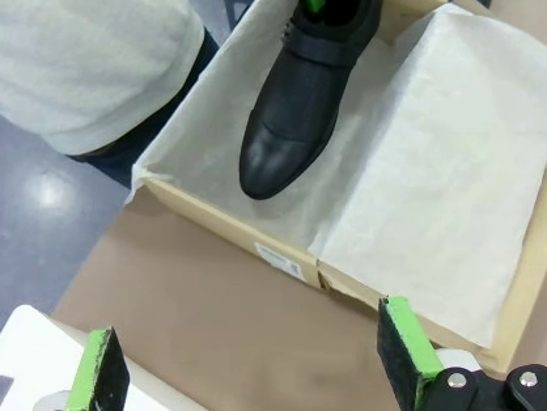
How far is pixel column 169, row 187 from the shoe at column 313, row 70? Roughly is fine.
18 centimeters or so.
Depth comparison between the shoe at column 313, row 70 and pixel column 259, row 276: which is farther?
Pixel column 259, row 276 lies farther out.
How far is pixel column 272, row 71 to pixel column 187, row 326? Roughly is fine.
They're about 30 centimeters apart.
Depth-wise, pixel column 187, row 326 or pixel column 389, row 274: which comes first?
That would be pixel column 389, row 274.
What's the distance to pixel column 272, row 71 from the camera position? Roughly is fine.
The camera is 47 centimeters from pixel column 272, row 71.
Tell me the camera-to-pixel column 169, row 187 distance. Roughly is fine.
Roughly 45 centimeters.
